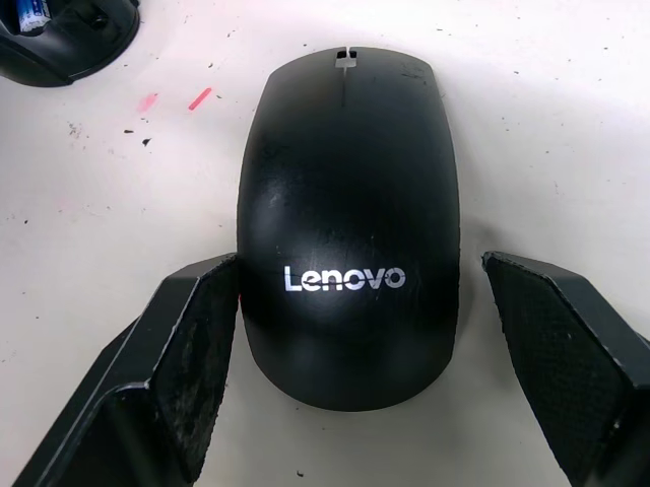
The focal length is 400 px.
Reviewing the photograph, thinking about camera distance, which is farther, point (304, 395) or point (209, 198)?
point (209, 198)

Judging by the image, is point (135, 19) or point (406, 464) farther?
point (135, 19)

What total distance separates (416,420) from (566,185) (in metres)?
0.077

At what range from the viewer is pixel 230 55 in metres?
0.150

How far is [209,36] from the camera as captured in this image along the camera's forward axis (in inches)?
6.17

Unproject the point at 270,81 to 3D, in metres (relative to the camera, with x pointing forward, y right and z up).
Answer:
(0.125, -0.017, 0.050)

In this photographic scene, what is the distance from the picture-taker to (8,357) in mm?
108

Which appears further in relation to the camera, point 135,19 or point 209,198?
point 135,19

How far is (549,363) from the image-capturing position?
72 millimetres

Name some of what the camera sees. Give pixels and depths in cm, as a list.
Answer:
- glossy black curved mouse cover (347,218): 8.9 cm

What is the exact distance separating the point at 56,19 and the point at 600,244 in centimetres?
19.3

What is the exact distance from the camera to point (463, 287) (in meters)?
0.104

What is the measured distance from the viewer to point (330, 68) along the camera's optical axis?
11.7 cm

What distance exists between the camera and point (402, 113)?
4.12 inches

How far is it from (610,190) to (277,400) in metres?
0.107

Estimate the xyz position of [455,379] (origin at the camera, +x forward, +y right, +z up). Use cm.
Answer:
(9.4, 3.1, -3.3)

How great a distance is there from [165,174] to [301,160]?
5.7cm

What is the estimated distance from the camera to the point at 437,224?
0.090m
